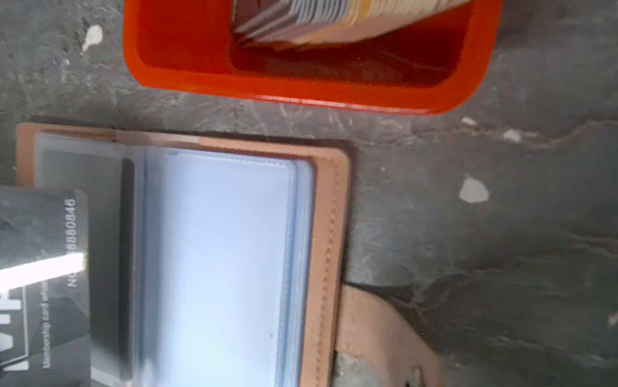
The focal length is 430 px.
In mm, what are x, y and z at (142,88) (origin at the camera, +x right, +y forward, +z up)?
(-69, 169, 39)

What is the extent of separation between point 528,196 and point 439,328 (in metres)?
0.044

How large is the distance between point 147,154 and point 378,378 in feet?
0.372

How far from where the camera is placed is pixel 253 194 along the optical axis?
0.144m

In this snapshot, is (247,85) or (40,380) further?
(40,380)

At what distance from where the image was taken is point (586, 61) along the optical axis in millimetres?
115

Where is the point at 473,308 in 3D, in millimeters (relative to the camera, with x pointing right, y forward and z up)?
(48, 127, -32)

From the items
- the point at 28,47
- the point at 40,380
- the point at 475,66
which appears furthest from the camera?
the point at 28,47

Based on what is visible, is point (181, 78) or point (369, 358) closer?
point (181, 78)

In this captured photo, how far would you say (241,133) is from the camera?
0.502ft

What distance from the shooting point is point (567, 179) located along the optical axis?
0.118 meters

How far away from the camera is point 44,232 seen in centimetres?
12.6

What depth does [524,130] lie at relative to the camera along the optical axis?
0.396 feet

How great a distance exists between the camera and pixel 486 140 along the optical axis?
0.124 m

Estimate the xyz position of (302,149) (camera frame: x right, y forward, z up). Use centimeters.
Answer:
(-0.3, 13.9, 1.3)

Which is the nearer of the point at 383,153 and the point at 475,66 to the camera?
the point at 475,66

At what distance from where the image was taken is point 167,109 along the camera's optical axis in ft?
0.540

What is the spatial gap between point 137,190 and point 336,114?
3.20 inches

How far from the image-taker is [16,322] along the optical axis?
12.8 centimetres

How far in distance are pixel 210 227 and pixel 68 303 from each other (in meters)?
0.052

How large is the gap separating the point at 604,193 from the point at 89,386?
165mm

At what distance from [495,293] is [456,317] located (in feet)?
0.042

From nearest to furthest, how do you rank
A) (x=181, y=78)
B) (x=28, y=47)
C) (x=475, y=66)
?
(x=475, y=66)
(x=181, y=78)
(x=28, y=47)
